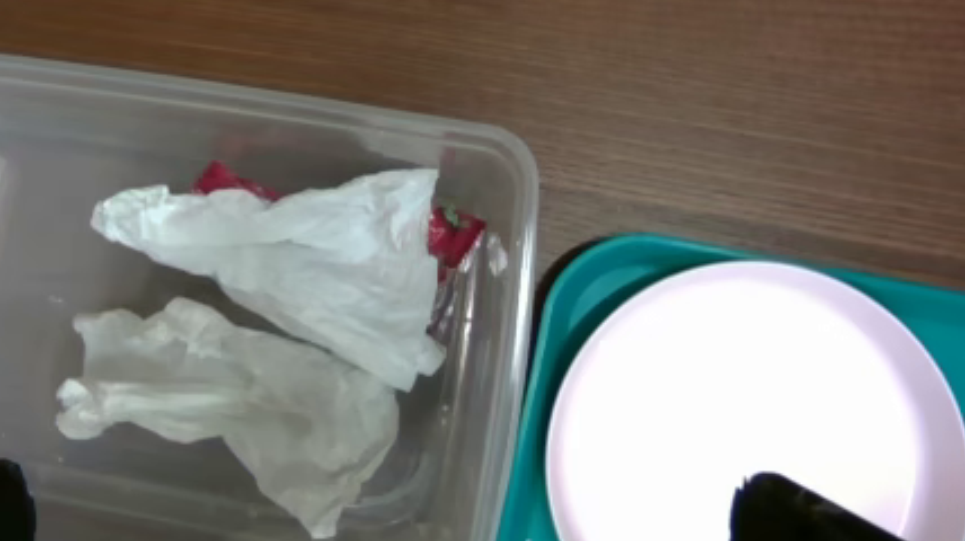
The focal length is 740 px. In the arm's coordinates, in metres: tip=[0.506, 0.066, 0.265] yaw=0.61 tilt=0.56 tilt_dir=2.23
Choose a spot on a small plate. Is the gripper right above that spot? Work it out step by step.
Small plate: at (751, 373)
Spot straight below the gripper: (397, 375)
Error right in the image ≈ 0.166 m
Error up in the image ≈ 0.001 m
Image right, in the arm's axes = (cos(yaw), sin(yaw)) = (cos(0.61), sin(0.61)) = (0.820, 0.573)
Image up, in the arm's axes = (-sin(yaw), cos(yaw)) = (-0.573, 0.820)
Move = error right × image right + error up × image up = 0.166 × (0.820, 0.573) + 0.001 × (-0.573, 0.820) = (0.136, 0.096) m
Goal = tip + move = (0.506, 0.066) + (0.136, 0.096) = (0.642, 0.162) m
Distance to move = √(0.136² + 0.096²) = 0.166 m
Lined up (within 0.02 m)? 0.166 ≥ 0.02, so no
